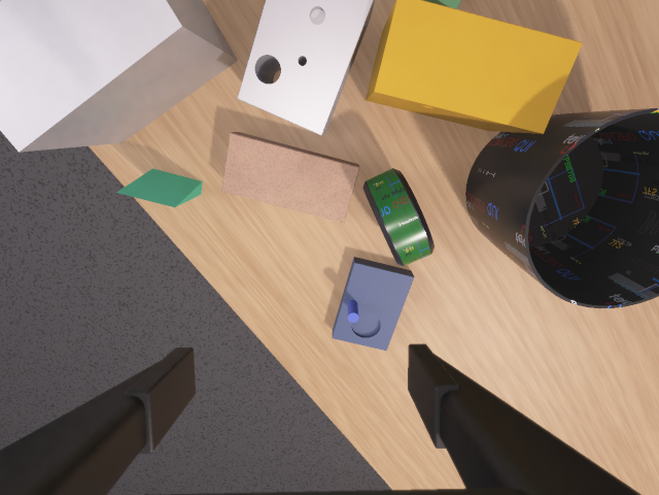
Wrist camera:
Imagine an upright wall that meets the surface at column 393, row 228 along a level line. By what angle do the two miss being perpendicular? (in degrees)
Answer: approximately 9 deg
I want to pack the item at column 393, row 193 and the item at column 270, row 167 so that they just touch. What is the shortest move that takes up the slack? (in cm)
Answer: approximately 0.8 centimetres
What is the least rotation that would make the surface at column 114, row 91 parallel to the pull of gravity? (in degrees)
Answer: approximately 0 deg
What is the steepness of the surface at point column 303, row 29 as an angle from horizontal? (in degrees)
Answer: approximately 0 deg
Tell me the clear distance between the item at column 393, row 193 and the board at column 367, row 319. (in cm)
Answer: approximately 2.7 centimetres
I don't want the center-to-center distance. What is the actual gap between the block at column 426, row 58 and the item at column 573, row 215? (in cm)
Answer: approximately 0.6 centimetres
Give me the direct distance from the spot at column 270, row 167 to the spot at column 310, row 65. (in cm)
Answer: approximately 9.7 centimetres
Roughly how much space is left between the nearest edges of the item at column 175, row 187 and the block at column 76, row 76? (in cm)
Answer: approximately 3.4 centimetres
